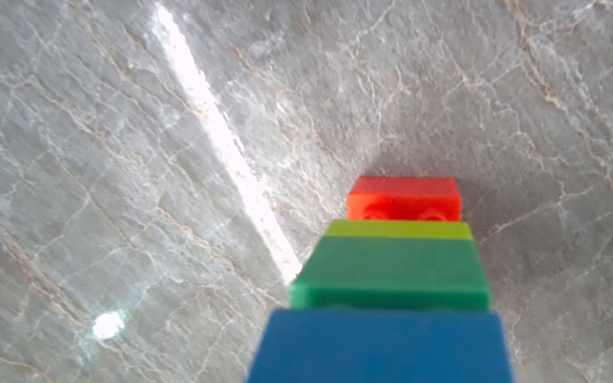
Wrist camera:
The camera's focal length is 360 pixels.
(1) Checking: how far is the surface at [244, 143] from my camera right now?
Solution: 12.5 cm
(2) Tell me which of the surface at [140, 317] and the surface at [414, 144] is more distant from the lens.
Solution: the surface at [140, 317]
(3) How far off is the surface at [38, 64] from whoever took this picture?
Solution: 13.6 cm
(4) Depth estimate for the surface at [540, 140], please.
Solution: 10.0 cm
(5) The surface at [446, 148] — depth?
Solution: 10.8 cm
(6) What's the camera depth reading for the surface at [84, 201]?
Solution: 14.5 cm
